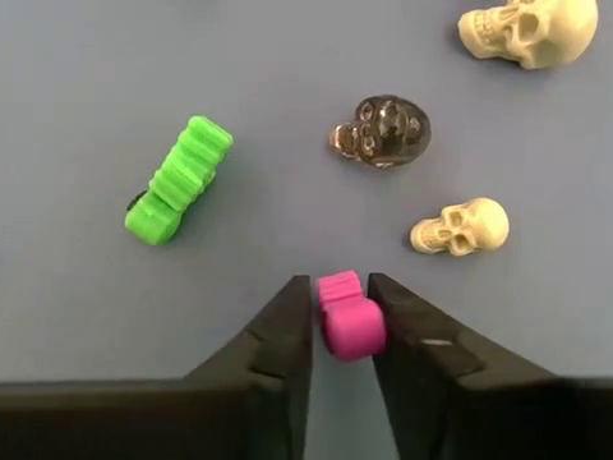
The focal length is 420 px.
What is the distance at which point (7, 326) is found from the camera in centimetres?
10.6

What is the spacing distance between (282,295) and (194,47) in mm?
75

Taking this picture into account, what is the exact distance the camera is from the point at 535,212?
0.12 m

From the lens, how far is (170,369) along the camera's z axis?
0.11m

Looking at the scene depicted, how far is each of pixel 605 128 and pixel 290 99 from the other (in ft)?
0.31

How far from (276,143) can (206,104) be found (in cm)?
2.2

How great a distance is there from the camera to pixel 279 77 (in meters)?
0.12

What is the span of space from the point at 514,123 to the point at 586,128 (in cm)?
2.3

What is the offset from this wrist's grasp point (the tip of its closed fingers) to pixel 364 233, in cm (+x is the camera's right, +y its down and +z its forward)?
(0.8, -1.7, 0.7)

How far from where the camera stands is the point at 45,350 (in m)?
0.11

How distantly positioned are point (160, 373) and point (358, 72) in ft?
0.33

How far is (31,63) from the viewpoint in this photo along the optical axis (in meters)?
0.11

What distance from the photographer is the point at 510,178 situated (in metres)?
0.12

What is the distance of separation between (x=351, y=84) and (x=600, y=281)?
0.09m

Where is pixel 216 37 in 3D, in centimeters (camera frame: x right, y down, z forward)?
(-2.5, -5.4, 11.6)

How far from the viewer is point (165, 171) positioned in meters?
0.10

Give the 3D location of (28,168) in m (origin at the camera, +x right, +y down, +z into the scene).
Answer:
(-0.075, -0.017, 0.109)

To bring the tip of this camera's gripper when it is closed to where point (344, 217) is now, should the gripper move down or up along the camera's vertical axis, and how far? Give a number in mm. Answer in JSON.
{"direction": "up", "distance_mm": 21}

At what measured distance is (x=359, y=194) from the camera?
0.384 feet

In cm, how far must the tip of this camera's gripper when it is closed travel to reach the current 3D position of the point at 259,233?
2.7

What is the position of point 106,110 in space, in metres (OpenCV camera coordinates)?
(-0.055, -0.033, 0.112)

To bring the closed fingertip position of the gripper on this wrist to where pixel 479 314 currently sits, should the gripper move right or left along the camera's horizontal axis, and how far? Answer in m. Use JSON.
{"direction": "right", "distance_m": 0.041}
